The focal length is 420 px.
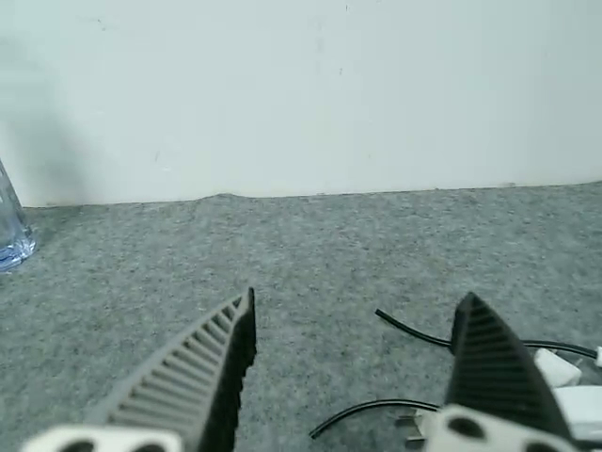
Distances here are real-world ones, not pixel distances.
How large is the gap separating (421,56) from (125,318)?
1.117 ft

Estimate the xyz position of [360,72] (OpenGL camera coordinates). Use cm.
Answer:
(5.9, 14.7, -40.4)

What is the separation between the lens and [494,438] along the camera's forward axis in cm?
7.0

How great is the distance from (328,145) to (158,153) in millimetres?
180

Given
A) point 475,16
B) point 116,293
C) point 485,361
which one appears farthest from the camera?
point 475,16

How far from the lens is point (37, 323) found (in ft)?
1.032

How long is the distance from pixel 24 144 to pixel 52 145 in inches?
1.14

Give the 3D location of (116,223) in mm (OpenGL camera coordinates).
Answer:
(-187, 4, -436)

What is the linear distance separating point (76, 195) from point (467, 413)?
1.625 feet

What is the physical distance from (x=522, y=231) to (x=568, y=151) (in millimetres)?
124

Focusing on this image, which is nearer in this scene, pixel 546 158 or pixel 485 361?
pixel 485 361

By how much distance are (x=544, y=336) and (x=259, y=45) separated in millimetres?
331

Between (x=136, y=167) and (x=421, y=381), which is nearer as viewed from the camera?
(x=421, y=381)

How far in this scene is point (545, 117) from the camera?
1.381 feet

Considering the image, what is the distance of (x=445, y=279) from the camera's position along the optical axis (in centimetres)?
33.1

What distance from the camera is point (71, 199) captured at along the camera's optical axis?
0.480m

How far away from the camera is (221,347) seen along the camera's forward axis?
0.324 feet

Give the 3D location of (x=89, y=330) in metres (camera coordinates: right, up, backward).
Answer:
(-0.150, -0.074, -0.305)

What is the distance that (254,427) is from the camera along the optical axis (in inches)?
9.17

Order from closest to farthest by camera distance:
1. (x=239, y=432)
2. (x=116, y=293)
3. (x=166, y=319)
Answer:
1. (x=239, y=432)
2. (x=166, y=319)
3. (x=116, y=293)

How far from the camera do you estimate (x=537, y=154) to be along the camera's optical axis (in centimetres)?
44.1

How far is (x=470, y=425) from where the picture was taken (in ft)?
0.243

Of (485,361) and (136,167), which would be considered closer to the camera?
(485,361)
